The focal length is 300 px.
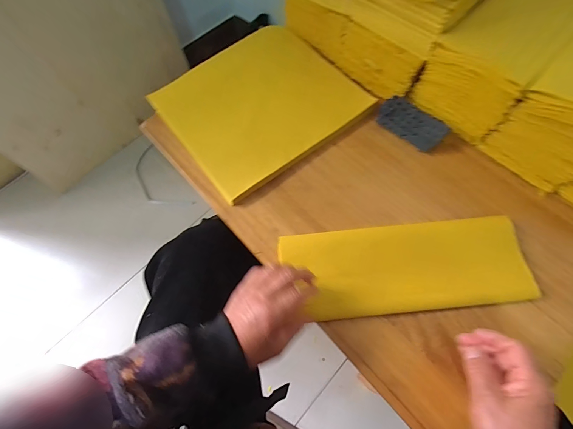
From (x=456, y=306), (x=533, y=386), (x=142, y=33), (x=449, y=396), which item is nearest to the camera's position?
(x=533, y=386)

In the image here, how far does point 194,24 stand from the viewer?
104.7 cm

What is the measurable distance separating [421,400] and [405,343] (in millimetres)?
61

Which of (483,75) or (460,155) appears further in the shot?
(460,155)

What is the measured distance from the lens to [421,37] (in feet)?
1.407

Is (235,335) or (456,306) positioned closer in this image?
(235,335)

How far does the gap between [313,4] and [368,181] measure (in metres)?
0.328

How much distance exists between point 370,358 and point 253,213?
9.64 inches

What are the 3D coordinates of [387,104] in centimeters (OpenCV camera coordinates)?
(16.7, -18.2, 49.2)

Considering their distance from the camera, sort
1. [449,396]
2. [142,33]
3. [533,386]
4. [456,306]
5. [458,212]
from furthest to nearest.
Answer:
[142,33], [458,212], [456,306], [449,396], [533,386]

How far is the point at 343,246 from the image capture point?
0.393m

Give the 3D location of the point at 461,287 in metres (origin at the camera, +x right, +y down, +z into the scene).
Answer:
(0.222, 0.093, 0.378)

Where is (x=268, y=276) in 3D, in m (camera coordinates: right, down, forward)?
(-0.020, 0.069, 0.333)

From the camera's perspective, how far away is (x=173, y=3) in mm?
949

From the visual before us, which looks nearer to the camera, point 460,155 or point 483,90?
point 483,90

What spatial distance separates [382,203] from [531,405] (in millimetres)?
266

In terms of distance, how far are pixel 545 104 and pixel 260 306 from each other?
0.420 metres

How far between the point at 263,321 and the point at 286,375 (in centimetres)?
54.4

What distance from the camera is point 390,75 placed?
49.5cm

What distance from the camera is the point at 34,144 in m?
0.865

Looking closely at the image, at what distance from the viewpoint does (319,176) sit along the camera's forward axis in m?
0.463

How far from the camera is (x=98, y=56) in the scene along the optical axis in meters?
0.878

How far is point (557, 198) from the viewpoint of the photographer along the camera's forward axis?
1.405ft
